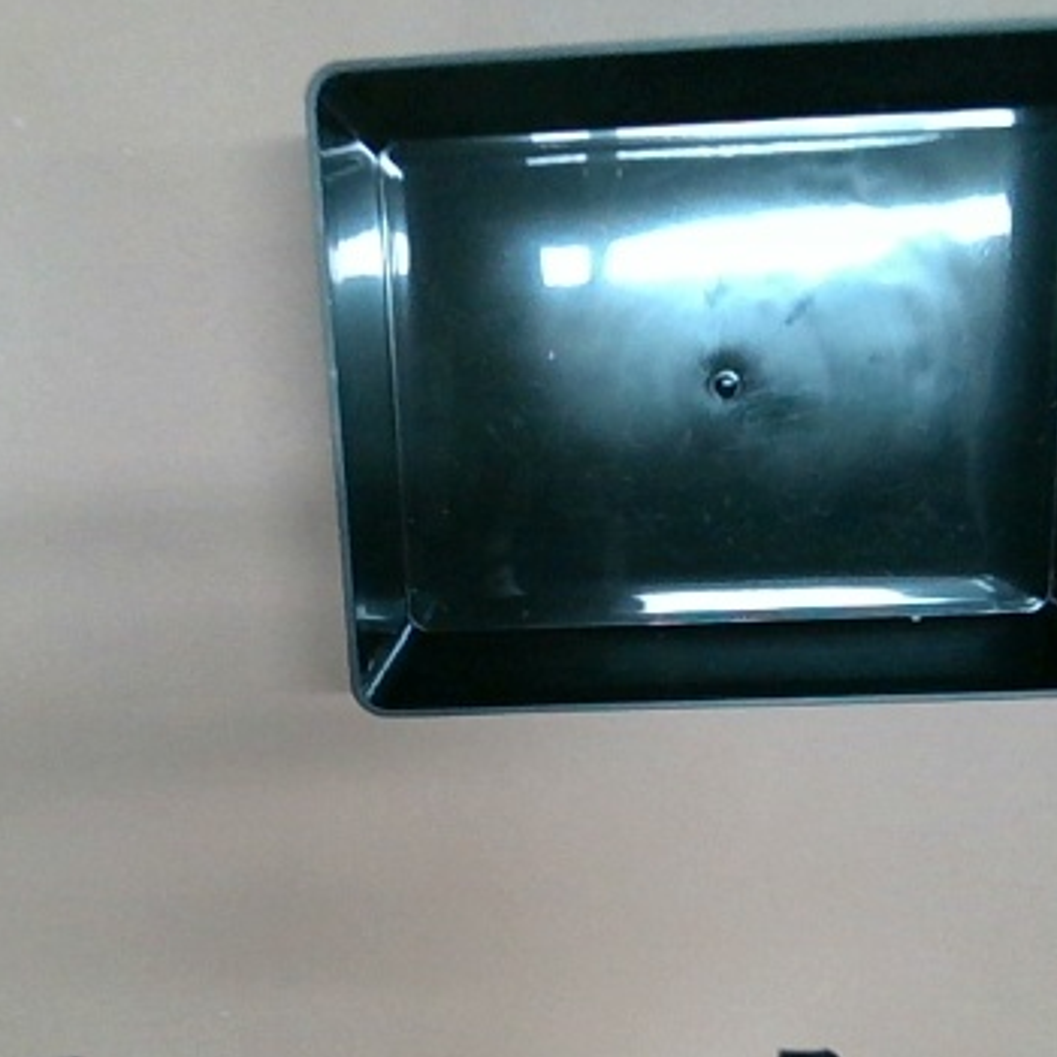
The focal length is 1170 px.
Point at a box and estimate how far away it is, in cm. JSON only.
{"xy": [372, 345], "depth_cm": 51.0}
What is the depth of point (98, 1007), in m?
0.620
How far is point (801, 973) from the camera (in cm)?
59.5
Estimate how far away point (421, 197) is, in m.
0.512
